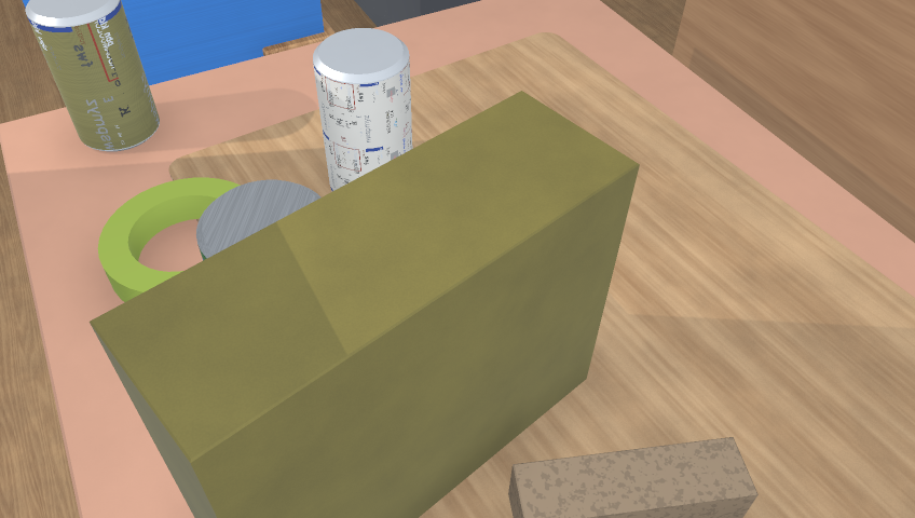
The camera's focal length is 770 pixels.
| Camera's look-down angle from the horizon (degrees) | 47 |
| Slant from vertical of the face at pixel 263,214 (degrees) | 90 |
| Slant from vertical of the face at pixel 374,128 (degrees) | 0 |
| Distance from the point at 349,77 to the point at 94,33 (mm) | 208 |
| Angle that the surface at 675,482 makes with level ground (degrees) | 0 |
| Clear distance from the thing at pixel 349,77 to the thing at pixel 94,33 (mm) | 165 |
